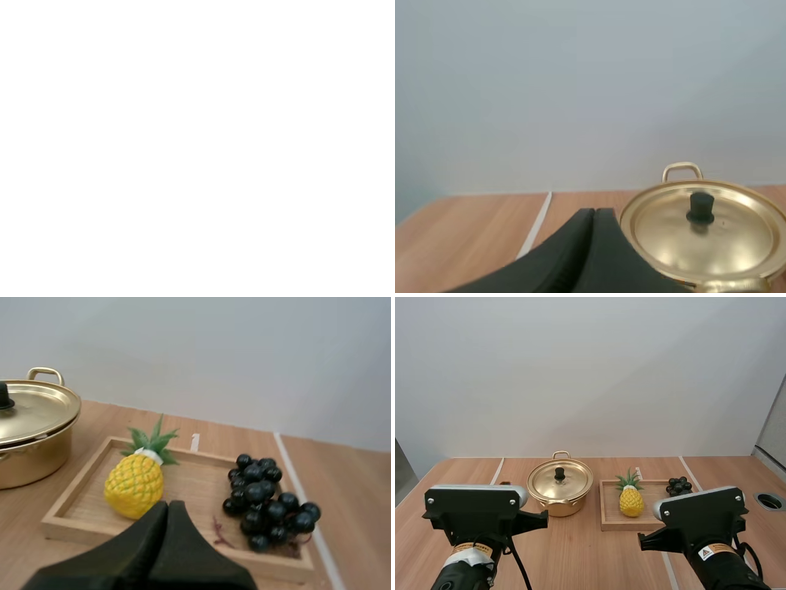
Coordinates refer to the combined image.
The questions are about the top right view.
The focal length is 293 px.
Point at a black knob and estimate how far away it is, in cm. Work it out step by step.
Pixel: (699, 205)
Endpoints: (700, 223), (701, 191)
Apparent span = √((701 - 700)² + (223 - 191)²) = 32 px
Actual span ≈ 3.1 cm
Depth = focal length × actual span / apparent span = 293 × 3.1 / 32 = 28.4 cm
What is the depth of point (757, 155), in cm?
49.2
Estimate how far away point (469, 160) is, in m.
0.51
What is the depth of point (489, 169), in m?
0.51
